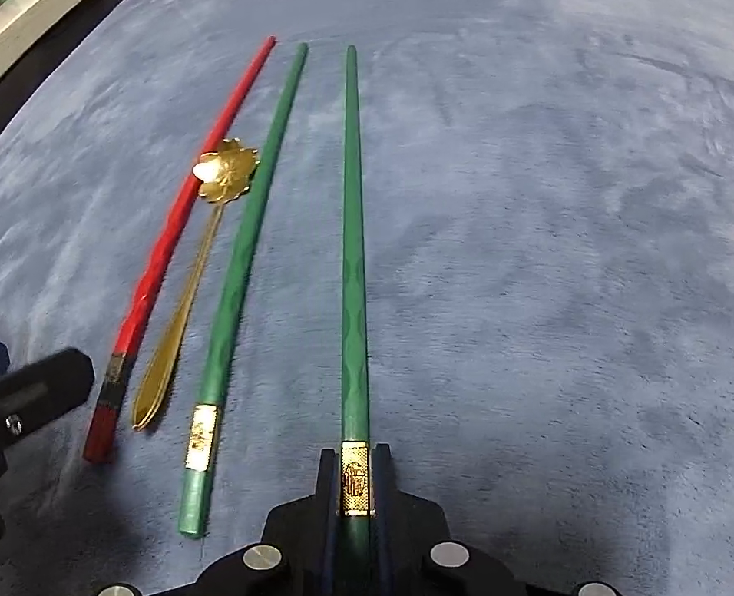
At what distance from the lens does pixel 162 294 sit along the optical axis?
16.9cm

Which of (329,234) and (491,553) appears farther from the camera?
(329,234)

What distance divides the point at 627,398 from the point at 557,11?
23.2cm

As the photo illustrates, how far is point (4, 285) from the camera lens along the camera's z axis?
0.196m

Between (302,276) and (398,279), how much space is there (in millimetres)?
33

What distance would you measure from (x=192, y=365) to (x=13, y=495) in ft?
0.319

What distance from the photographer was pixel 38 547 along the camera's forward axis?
124mm

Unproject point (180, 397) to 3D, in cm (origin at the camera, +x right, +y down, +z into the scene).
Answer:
(-6.1, 3.2, 14.5)

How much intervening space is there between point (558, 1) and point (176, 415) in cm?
30.4

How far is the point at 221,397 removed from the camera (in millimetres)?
140

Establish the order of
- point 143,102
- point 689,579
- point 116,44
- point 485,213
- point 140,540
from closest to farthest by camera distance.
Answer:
point 689,579, point 140,540, point 485,213, point 143,102, point 116,44

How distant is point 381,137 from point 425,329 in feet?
0.295

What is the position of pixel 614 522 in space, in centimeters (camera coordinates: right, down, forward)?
(6.6, 5.7, 10.2)

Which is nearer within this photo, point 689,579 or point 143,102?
point 689,579

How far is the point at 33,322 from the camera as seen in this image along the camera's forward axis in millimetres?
178

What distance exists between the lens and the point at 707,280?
5.18 inches

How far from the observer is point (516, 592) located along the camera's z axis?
0.202 ft

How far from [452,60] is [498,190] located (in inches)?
3.63

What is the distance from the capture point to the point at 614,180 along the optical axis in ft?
0.522

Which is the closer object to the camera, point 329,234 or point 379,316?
point 379,316

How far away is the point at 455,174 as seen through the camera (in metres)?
0.172

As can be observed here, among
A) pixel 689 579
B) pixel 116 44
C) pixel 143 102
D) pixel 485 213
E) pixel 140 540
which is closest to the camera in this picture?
pixel 689 579

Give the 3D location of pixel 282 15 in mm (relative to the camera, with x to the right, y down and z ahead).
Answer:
(-55, -190, 275)
